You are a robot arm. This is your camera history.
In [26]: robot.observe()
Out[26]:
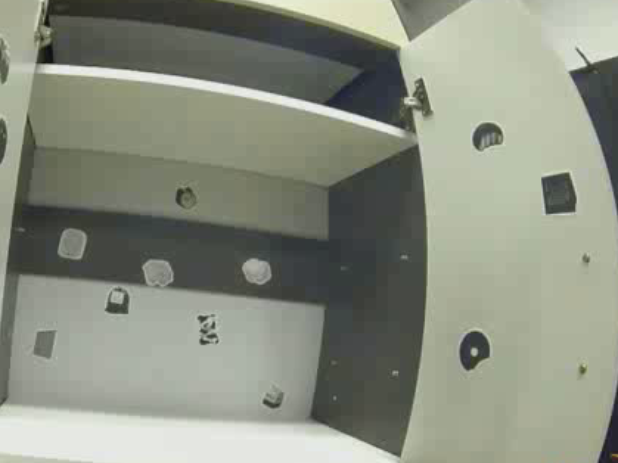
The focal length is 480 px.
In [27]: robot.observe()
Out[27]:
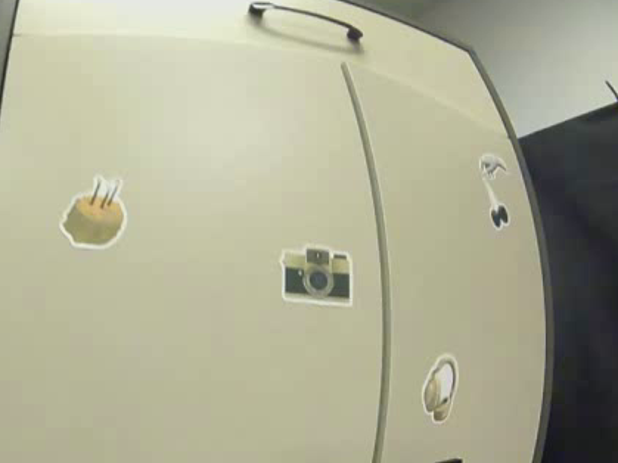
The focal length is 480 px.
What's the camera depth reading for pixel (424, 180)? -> Approximately 486 millimetres.
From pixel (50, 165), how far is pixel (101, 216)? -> Approximately 57 millimetres.
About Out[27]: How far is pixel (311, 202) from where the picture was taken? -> Approximately 397 millimetres.
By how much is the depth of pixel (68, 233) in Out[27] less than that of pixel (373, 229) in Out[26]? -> 472 millimetres.
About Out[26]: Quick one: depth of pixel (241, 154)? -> Approximately 787 millimetres.
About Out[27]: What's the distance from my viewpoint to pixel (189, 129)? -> Approximately 365 millimetres.
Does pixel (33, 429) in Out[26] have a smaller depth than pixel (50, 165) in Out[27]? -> No.
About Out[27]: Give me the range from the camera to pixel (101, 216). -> Approximately 301 millimetres.
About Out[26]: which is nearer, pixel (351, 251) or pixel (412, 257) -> Pixel (412, 257).
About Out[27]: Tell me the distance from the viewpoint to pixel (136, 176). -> Approximately 327 millimetres.
